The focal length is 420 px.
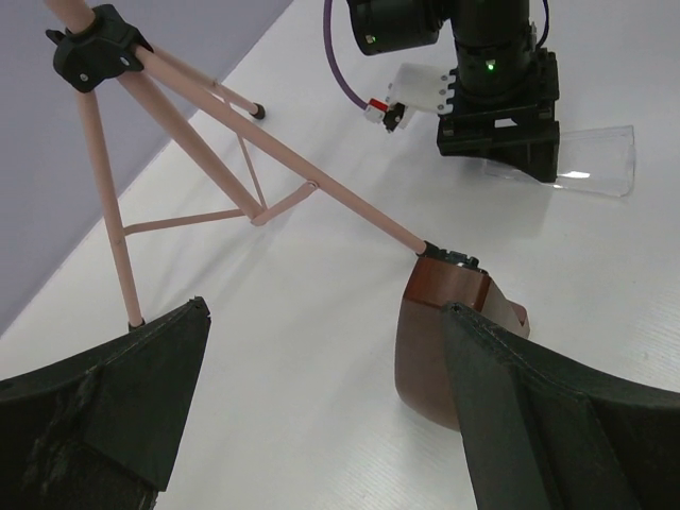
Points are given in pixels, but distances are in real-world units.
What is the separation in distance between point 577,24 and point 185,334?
58.7 cm

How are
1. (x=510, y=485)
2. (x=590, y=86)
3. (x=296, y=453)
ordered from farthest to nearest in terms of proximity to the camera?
(x=590, y=86), (x=296, y=453), (x=510, y=485)

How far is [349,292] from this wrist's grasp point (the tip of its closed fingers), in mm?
288

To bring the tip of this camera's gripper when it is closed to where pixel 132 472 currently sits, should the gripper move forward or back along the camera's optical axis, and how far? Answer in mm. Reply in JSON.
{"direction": "back", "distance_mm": 54}

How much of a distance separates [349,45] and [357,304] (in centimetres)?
40.1

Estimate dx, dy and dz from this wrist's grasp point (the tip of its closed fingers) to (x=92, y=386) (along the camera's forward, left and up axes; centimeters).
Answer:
(-6.9, 4.2, -0.6)

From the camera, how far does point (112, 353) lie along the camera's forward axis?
9.5 centimetres

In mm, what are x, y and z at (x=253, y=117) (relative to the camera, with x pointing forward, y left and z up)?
(597, 129, 205)

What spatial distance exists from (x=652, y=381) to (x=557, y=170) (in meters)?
0.215

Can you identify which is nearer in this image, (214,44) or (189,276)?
(189,276)

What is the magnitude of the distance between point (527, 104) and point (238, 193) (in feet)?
0.915

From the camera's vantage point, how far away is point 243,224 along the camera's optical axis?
51.7 cm

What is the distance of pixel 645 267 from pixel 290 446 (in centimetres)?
35.9

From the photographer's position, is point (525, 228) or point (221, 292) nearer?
point (525, 228)

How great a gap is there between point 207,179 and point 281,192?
0.402 feet

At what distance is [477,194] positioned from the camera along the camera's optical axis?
1.447ft

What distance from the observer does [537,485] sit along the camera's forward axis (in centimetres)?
7.9

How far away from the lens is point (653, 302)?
350 mm

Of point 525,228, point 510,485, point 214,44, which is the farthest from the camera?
point 214,44

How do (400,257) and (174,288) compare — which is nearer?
(400,257)

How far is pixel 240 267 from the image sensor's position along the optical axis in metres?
0.491

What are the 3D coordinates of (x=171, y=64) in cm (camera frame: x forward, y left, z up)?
(29.9, 12.4, 14.2)

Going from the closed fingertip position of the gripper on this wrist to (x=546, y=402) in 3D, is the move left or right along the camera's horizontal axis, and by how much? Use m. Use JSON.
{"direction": "right", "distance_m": 0.043}

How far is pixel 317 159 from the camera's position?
1.730 feet

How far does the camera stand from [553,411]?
2.87 inches

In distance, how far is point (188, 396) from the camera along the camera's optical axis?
0.429ft

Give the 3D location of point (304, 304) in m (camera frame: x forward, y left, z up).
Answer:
(0.446, 0.041, -0.047)
